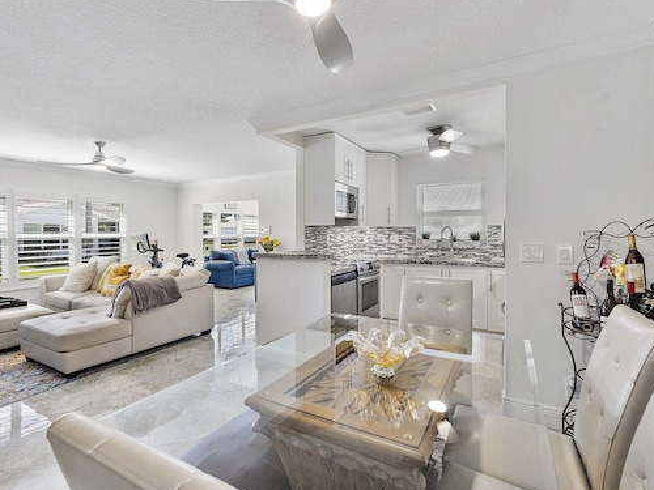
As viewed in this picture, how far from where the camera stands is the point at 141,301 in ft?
11.4

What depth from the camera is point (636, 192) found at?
2219mm

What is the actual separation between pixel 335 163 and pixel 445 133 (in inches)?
48.7

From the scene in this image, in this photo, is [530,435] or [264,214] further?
[264,214]

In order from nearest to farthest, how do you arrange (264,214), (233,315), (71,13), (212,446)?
(212,446) → (71,13) → (233,315) → (264,214)

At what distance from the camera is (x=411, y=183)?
219 inches

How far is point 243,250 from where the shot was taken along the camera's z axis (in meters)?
8.53

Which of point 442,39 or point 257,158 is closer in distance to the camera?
point 442,39

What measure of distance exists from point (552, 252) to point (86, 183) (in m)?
7.11

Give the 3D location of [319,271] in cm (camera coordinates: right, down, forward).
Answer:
(-9, 26, 361)

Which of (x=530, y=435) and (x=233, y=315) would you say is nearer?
(x=530, y=435)

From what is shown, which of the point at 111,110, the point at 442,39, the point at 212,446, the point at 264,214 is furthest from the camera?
the point at 264,214

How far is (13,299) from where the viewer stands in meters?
3.96

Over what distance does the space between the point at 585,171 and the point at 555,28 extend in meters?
0.87

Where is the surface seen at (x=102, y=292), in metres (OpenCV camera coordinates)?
(-3.11, 0.65, 4.70)

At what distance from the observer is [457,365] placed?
182 centimetres

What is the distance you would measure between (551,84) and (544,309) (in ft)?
4.78

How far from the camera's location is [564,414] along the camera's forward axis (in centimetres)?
205

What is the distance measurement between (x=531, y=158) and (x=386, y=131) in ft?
6.64

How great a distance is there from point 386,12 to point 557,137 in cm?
136

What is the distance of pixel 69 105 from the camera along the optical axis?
2.98 meters

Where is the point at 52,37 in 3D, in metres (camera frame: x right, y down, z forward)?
(-1.59, -1.21, 1.90)

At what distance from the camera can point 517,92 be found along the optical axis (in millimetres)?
2444
